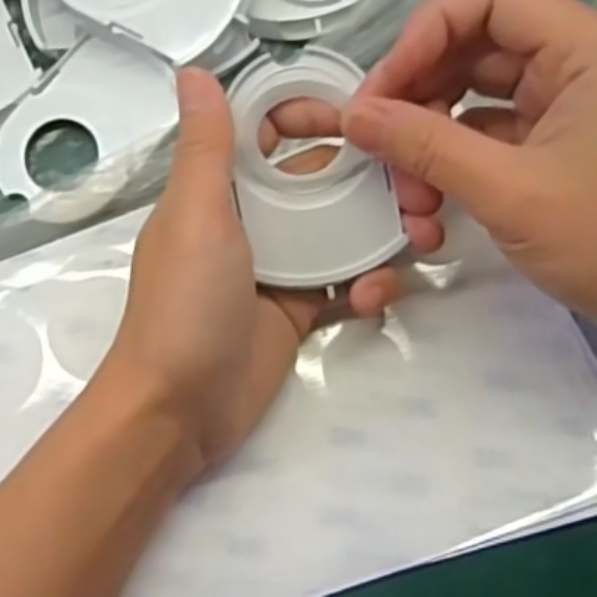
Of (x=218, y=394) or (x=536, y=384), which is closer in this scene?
(x=218, y=394)

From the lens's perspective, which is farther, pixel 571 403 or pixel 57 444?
pixel 571 403

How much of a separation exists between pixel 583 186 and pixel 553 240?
1.7 centimetres

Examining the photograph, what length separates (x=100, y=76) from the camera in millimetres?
344

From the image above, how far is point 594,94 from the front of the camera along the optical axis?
24.8 cm

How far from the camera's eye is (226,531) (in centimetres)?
30.6

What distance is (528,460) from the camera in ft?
1.03

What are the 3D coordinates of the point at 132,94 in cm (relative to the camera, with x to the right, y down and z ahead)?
(-6.6, -8.1, 34.3)

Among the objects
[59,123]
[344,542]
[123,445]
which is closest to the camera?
[123,445]

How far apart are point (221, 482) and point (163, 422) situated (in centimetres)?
5.4

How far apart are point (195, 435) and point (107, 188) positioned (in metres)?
0.11

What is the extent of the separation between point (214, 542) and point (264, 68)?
0.528 ft

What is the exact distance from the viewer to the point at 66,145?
1.130 feet

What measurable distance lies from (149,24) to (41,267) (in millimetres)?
101

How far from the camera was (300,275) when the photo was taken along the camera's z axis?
29.7cm

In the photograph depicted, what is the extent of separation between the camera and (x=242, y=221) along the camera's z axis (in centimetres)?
29.2

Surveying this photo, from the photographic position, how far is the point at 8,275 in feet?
1.06

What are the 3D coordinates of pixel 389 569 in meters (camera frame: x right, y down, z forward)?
(0.030, 0.091, 0.303)

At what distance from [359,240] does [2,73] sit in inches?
6.41

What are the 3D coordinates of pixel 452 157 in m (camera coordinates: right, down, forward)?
(0.045, -0.041, 0.260)

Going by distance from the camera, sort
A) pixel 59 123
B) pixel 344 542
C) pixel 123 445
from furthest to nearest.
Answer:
pixel 59 123 → pixel 344 542 → pixel 123 445

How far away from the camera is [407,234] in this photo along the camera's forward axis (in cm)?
29.7

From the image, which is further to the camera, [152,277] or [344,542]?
[344,542]
